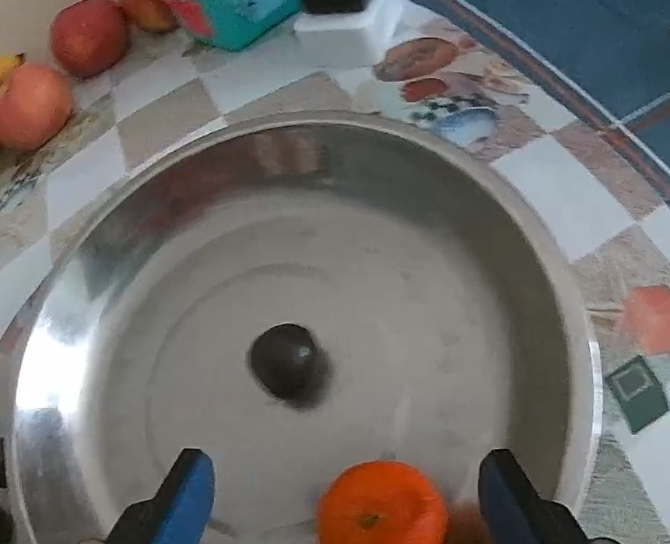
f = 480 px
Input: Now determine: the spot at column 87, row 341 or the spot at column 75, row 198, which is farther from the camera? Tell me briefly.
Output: I'd go with the spot at column 75, row 198.
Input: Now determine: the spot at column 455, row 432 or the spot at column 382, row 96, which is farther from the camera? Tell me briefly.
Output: I'd go with the spot at column 382, row 96.
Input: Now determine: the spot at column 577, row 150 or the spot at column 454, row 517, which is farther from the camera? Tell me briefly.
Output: I'd go with the spot at column 577, row 150.
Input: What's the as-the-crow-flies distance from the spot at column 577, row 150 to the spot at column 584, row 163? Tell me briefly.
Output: roughly 0.3 in
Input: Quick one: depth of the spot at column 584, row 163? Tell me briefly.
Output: Depth: 7.7 in.
